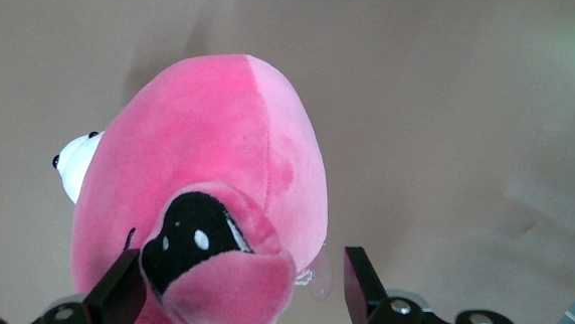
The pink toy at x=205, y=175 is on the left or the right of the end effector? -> left
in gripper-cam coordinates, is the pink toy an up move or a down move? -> up
